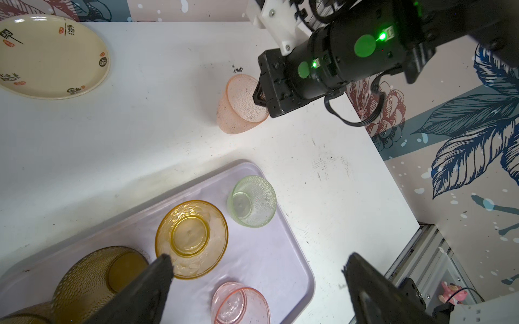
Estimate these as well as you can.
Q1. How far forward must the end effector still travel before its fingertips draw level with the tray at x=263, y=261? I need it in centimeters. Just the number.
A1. 15.4

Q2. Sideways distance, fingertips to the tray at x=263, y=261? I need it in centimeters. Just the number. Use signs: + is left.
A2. -1.1

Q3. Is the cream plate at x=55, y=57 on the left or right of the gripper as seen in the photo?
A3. left

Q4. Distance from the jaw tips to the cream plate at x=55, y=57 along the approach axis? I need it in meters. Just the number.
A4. 0.277

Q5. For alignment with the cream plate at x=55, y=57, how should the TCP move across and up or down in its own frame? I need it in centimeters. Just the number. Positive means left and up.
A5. (33.7, 9.1)

